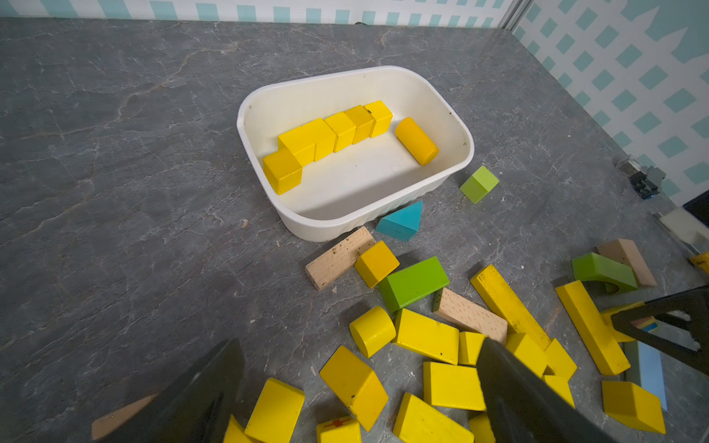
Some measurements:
### If this photo were flipped left to right, which half would the cube at [478, 185] appear in, left or right?
left

### Trimming one side off the image so that the cube at [478, 185] stays in, which side goes, the right or left?
left

### Plotting raw top-origin pixel (x, y) centers on a standard y-up chart, which point sits nearer the chart's top, the plain tan wooden block at [328, 266] or the cube at [478, 185]?
the plain tan wooden block

